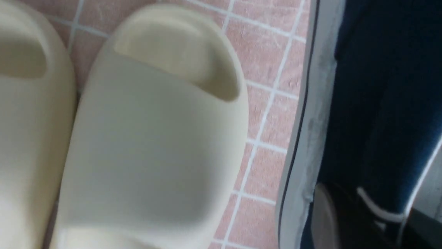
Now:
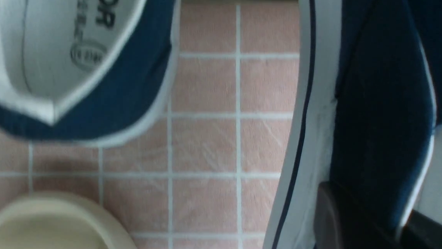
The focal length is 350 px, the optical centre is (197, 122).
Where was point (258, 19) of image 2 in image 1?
out of view
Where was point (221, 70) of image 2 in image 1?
out of view
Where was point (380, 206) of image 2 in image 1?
on the gripper
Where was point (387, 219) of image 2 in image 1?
on the gripper
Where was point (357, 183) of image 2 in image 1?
on the gripper
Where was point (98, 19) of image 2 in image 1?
out of view
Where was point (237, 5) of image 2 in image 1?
out of view
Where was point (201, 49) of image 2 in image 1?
out of view
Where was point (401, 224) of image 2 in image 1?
on the gripper
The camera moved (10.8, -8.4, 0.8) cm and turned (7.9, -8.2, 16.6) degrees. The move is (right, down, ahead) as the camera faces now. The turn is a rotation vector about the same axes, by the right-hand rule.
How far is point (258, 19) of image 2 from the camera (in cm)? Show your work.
Same point in image 1: out of view, so can't triangulate
Depth ≈ 24.9 cm
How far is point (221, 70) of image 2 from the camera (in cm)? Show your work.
Same point in image 1: out of view, so can't triangulate
Depth ≈ 24.9 cm
